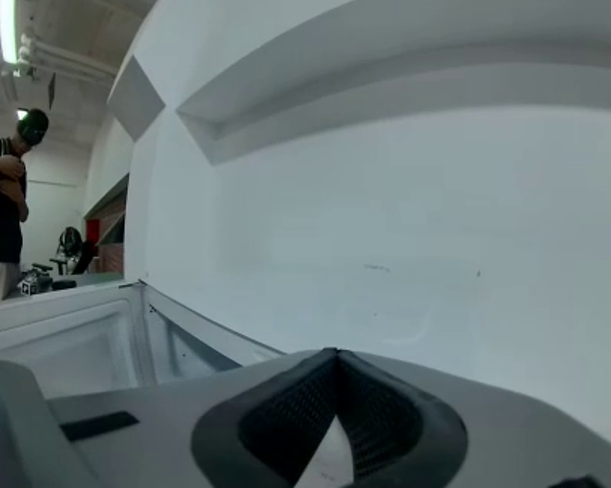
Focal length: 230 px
[request] Which is farther out, the point at (311, 228) or the point at (167, 254)?
[reply] It would be the point at (167, 254).
[request] Which is farther out, the point at (398, 56) or the point at (147, 126)?
[reply] It would be the point at (147, 126).
[request] So how far away from us is the point at (338, 275) in this picture?
[reply] Its depth is about 44.7 centimeters.
[request] What's the 3D distance the point at (311, 228) to the point at (338, 275)?
[reply] Somewhere around 11.8 centimeters.
[request] Work out how far the point at (344, 93) is from the camera's viewpoint.
[reply] Looks like 44.2 centimeters.
